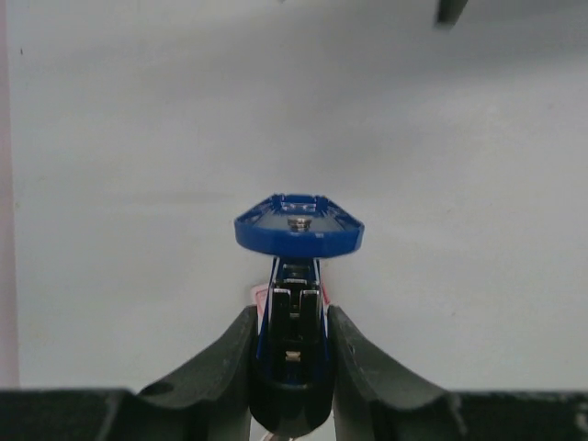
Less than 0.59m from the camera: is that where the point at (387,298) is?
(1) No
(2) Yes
2

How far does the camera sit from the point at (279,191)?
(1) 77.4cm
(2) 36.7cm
2

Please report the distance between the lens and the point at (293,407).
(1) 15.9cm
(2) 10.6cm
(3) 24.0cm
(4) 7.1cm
2

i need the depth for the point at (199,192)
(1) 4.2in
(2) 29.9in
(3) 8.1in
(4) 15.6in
4

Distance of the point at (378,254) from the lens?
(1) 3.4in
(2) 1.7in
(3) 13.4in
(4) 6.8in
3

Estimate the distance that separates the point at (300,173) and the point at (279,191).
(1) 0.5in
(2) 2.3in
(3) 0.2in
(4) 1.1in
4

